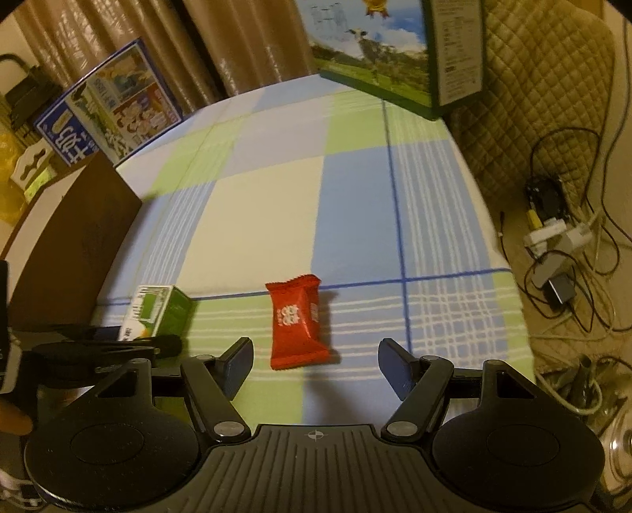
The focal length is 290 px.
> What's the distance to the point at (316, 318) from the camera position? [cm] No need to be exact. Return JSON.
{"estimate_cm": 21}
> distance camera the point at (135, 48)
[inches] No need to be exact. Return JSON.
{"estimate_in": 14}
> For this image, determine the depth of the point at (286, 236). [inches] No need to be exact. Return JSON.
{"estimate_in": 11}
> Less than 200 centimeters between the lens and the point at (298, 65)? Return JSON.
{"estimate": true}
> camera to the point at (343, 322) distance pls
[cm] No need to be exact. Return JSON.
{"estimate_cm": 22}
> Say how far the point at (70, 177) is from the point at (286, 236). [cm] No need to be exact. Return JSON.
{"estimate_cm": 40}
